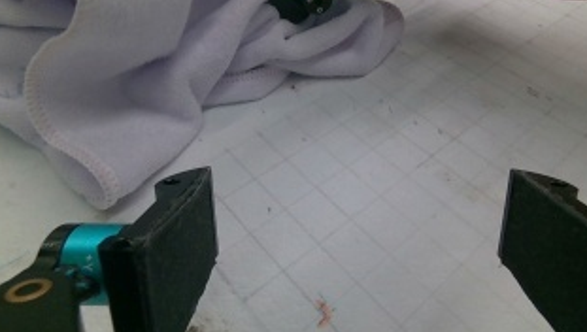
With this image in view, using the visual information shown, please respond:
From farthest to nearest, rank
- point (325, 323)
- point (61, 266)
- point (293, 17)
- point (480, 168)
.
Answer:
point (293, 17) > point (480, 168) > point (325, 323) > point (61, 266)

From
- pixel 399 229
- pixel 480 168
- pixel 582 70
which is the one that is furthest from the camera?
pixel 582 70

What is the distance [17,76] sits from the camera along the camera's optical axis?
216mm

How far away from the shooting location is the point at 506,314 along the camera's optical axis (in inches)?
6.12

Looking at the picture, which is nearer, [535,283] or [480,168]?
[535,283]

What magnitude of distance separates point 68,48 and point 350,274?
14.3cm

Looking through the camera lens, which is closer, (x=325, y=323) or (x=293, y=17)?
(x=325, y=323)

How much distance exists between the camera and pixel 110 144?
0.615ft

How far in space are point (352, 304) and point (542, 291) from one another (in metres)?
0.087

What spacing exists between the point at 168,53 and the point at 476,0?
0.822 ft

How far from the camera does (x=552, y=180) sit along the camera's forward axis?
0.296 ft

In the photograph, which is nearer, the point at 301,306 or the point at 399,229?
the point at 301,306

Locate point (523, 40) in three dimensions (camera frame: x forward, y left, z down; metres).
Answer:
(0.283, -0.165, -0.090)

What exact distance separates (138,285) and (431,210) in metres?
0.150

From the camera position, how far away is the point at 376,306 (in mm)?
160

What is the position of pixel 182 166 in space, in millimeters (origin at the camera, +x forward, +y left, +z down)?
(210, 55, 1)

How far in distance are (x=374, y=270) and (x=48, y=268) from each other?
124 mm

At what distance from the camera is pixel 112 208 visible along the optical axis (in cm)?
19.3

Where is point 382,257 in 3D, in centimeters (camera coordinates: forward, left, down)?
(17.4, -3.8, 3.9)

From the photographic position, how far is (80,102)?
18.4cm

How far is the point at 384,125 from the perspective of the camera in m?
0.227

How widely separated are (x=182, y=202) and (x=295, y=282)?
9.4 cm

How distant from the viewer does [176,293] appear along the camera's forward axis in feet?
0.266
